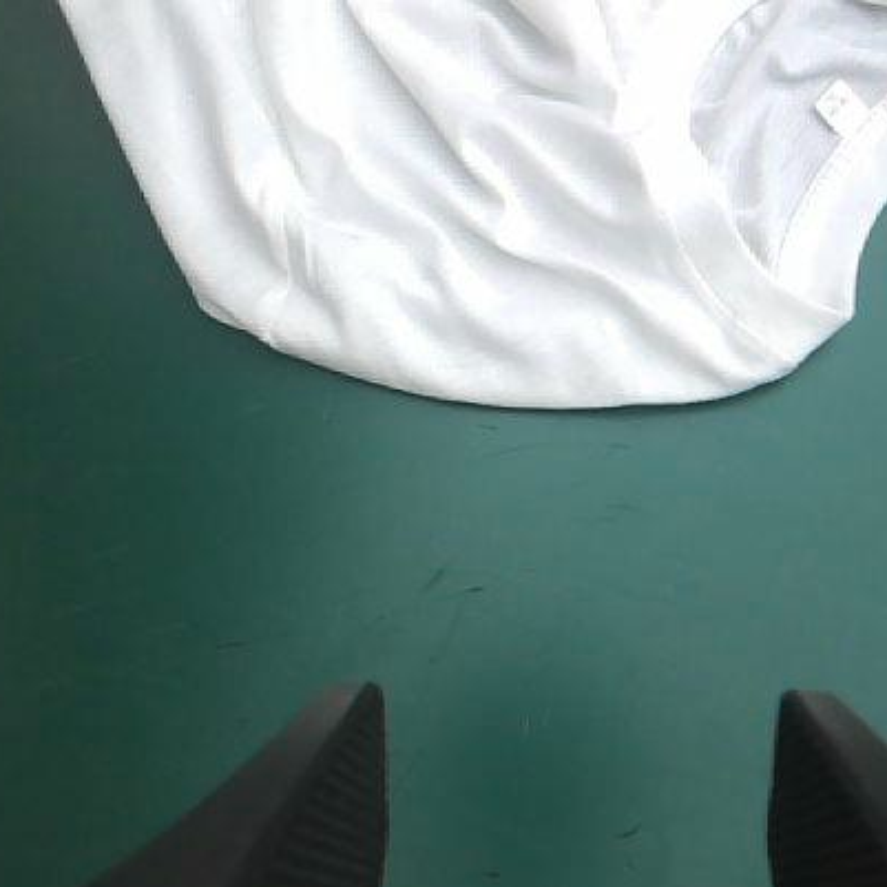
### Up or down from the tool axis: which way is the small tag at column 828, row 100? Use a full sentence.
In the end effector's frame, the vertical direction toward the small tag at column 828, row 100 is up.

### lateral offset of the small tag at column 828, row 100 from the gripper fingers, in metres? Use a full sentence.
In the left-right direction, the small tag at column 828, row 100 is displaced from the claw by 0.093m right.

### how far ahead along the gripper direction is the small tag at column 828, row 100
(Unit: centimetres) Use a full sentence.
The fingertips would draw even with the small tag at column 828, row 100 after a forward move of 32.2cm.

